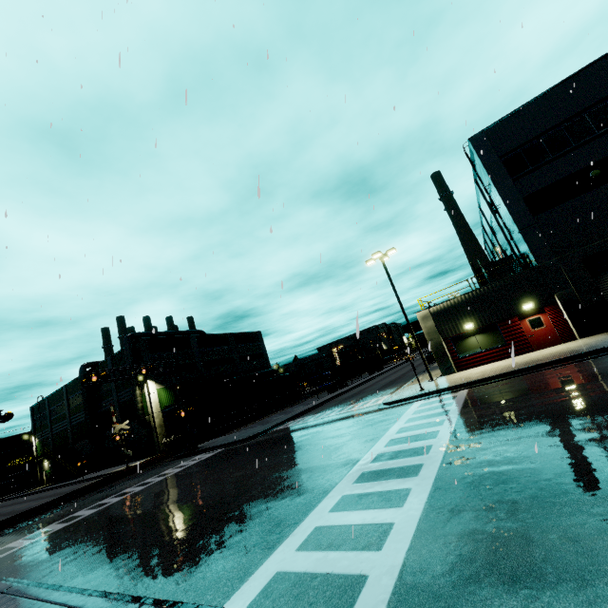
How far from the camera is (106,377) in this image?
25516 millimetres

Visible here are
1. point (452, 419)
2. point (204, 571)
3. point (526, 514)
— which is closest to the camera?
point (526, 514)

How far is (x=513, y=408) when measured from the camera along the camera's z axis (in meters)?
10.2

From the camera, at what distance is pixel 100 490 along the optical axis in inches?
935

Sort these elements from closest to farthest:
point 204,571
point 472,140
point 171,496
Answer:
point 204,571
point 171,496
point 472,140

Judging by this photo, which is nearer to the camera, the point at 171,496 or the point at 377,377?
the point at 171,496

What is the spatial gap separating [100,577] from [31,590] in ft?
5.39

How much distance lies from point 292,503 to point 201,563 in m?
2.62

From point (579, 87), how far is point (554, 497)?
2470cm

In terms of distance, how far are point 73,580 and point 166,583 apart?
411cm

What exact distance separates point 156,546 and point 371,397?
1978cm

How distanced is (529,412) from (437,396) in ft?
24.7

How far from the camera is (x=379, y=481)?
26.2 feet

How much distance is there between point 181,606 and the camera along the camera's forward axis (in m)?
5.30

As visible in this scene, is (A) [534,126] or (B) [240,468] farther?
(A) [534,126]

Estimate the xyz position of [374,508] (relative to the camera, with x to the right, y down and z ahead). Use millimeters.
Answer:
(1540, 4454, 6613)

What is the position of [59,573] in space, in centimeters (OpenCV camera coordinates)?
(-736, 810, 914)

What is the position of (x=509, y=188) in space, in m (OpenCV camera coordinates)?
(13.56, -7.61, 20.05)

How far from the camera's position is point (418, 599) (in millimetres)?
3887

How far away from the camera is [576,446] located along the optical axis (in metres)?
6.39

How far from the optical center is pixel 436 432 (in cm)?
1043

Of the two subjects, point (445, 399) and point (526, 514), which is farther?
point (445, 399)

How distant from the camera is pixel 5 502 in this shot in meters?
50.7
